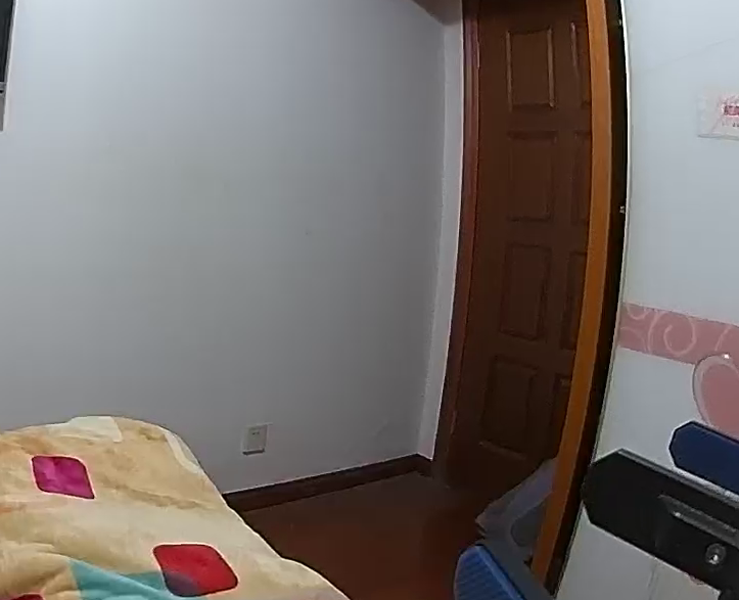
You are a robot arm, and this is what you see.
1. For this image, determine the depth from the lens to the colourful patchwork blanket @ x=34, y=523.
About 0.64 m
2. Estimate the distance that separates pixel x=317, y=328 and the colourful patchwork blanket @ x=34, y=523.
About 1.54 m
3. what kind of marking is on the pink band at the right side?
pale swirls
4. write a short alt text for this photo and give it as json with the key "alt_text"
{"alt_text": "corner of a room with a patterned blanket, a pale wall and a dark brown panelled door"}
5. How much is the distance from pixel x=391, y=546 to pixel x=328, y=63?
About 1.62 m
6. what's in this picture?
it shows part of a room with a cream blanket at the lower left, a plain pale wall with an outlet, a brown wooden door, and some black and blue gripper parts at the lower right.
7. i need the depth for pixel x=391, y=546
About 1.95 m
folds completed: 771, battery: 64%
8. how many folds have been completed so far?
771 folds have been completed so far.
